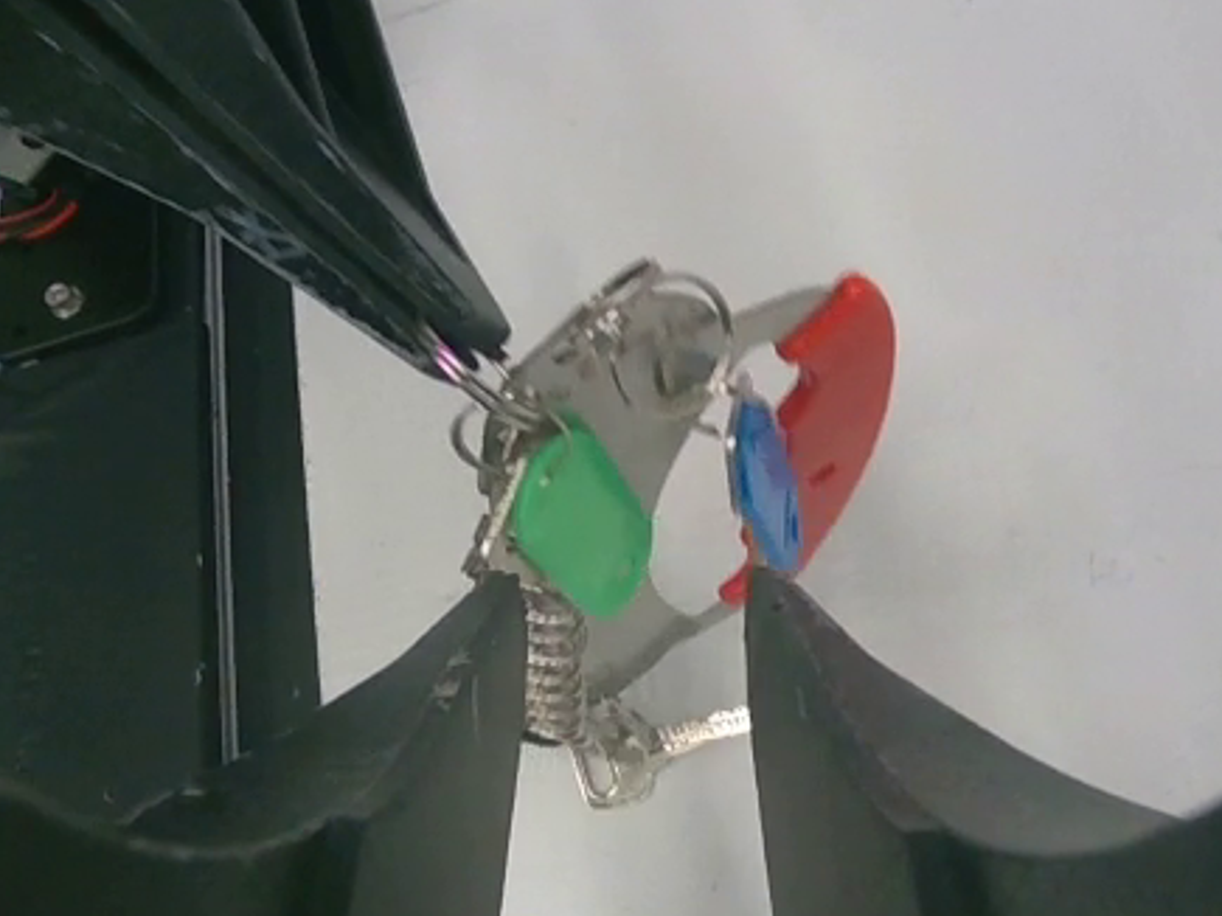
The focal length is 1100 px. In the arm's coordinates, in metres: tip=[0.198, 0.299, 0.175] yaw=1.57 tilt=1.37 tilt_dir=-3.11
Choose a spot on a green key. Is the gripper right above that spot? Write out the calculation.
Green key: at (580, 526)
Spot straight below the gripper: (754, 816)
Gap right in the image: about -0.010 m
Gap up in the image: about 0.016 m
Image right, in the arm's axes = (cos(yaw), sin(yaw)) = (cos(1.57), sin(1.57)) = (0.001, 1.000)
Image up, in the arm's axes = (-sin(yaw), cos(yaw)) = (-1.000, 0.001)
Move = gap right * image right + gap up * image up = -0.010 * (0.001, 1.000) + 0.016 * (-1.000, 0.001) = (-0.016, -0.010) m
New position = tip + move = (0.198, 0.299) + (-0.016, -0.010) = (0.182, 0.289) m
Distance to move = sqrt((-0.016)^2 + (-0.010)^2) = 0.019 m
Lined up (within 0.02 m)? 0.019 < 0.02, so yes
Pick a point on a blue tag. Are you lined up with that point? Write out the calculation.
Blue tag: at (748, 450)
Spot straight below the gripper: (754, 816)
Gap right in the image: about 0.014 m
Gap up in the image: about 0.035 m
Image right, in the arm's axes = (cos(yaw), sin(yaw)) = (cos(1.57), sin(1.57)) = (0.001, 1.000)
Image up, in the arm's axes = (-sin(yaw), cos(yaw)) = (-1.000, 0.001)
Move = gap right * image right + gap up * image up = 0.014 * (0.001, 1.000) + 0.035 * (-1.000, 0.001) = (-0.035, 0.014) m
New position = tip + move = (0.198, 0.299) + (-0.035, 0.014) = (0.163, 0.313) m
Distance to move = sqrt((-0.035)^2 + 0.014^2) = 0.038 m
Lined up (within 0.02 m)? 0.038 >= 0.02, so no
